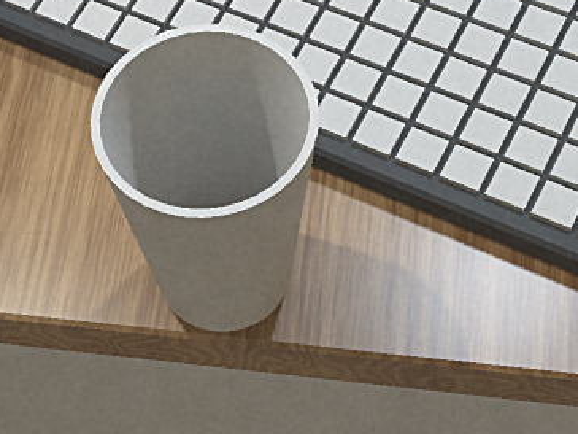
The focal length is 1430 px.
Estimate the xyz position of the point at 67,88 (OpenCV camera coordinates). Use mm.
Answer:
(-96, -56, 618)

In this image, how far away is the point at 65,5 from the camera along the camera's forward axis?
618mm

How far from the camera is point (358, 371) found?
1.868 ft

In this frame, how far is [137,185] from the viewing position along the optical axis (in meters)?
0.525

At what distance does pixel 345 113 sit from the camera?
58.8cm

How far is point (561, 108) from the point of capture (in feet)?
1.926

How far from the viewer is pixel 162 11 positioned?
0.615 metres

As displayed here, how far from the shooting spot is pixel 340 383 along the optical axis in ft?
4.968

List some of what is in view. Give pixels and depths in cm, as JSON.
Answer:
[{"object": "keyboard", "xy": [431, 65], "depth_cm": 59.9}, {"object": "cup", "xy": [210, 151], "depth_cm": 54.6}]

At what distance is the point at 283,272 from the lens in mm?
538
